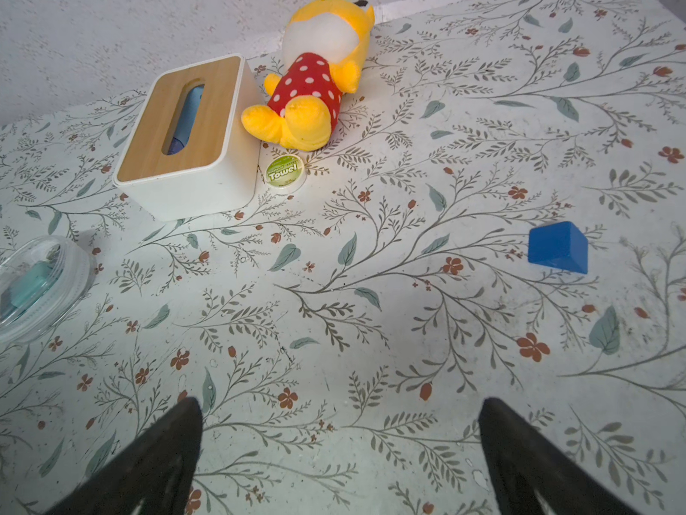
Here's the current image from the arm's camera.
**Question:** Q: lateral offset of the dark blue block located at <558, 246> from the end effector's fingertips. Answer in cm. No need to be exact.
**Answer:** 16 centimeters right

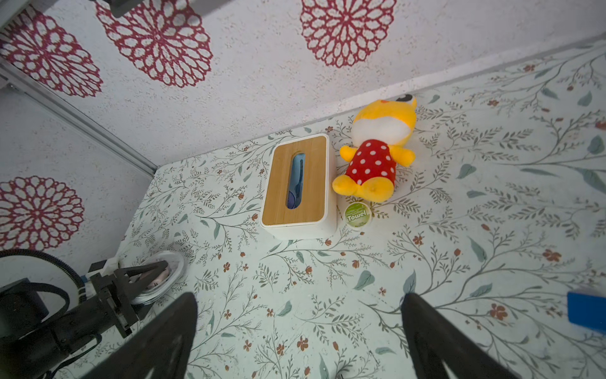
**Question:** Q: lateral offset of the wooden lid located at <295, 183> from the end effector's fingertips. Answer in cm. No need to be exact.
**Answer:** 1 centimeter left

